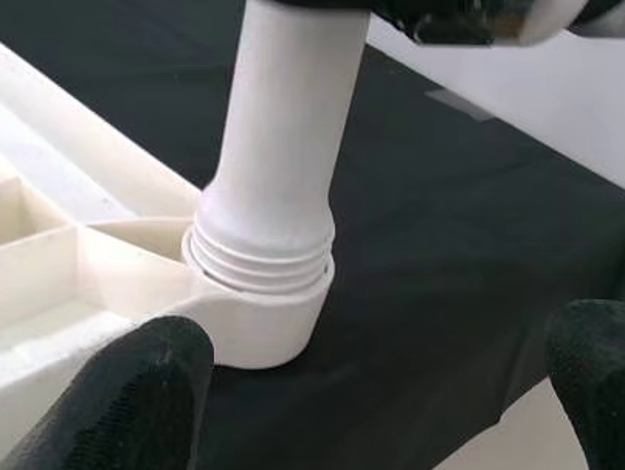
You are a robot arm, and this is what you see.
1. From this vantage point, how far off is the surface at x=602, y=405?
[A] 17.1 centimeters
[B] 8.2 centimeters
B
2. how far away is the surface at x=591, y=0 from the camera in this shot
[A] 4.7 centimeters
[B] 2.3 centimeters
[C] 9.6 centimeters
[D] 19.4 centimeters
D
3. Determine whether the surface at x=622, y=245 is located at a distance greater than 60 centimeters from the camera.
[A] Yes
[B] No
B
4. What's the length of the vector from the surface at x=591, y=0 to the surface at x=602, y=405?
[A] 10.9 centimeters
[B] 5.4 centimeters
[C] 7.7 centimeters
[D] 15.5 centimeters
D
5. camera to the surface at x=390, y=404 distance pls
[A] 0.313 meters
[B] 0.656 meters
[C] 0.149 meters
A
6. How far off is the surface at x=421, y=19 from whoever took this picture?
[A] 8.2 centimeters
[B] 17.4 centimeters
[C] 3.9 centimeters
B
